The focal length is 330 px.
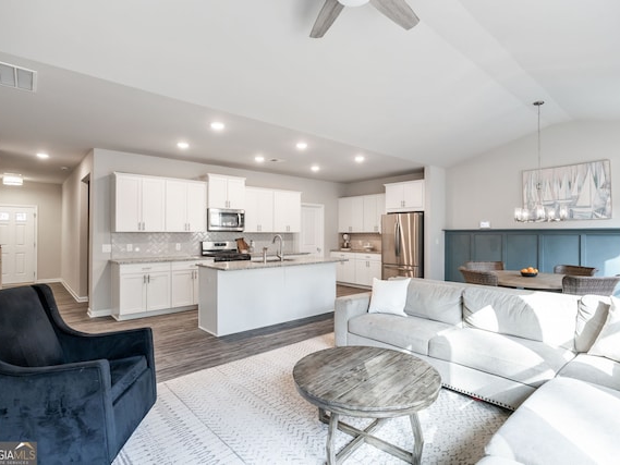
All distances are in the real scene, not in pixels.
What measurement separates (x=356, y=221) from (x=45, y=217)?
8.45 meters

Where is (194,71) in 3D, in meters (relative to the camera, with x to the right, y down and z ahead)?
(-1.12, -1.57, 3.21)

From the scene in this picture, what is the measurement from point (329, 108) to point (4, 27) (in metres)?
3.08

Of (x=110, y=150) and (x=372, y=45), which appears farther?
(x=110, y=150)

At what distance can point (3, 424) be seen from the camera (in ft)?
5.18

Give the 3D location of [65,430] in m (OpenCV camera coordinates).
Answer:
(-1.18, 0.96, 1.60)

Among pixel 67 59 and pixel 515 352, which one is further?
pixel 67 59

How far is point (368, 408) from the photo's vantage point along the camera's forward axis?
5.18 ft

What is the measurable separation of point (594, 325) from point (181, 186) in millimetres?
5767

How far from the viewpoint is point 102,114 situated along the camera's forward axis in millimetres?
3889

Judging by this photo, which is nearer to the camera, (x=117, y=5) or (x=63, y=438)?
(x=63, y=438)

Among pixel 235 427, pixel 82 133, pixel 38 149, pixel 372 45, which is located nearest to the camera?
pixel 235 427

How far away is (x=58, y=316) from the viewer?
7.64 feet

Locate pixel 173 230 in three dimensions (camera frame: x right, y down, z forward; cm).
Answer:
(-237, -4, 575)

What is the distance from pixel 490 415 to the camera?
2314 millimetres

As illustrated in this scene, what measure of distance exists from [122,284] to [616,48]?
6.65 metres

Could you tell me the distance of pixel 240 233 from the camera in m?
6.94

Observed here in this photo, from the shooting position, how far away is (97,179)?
5351 millimetres

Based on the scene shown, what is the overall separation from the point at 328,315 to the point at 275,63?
12.1ft

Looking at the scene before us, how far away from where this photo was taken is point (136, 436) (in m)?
2.14

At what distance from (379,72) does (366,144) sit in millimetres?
1791

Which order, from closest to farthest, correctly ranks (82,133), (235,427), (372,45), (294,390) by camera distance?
(235,427) → (294,390) → (372,45) → (82,133)

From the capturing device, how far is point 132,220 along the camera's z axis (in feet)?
17.5
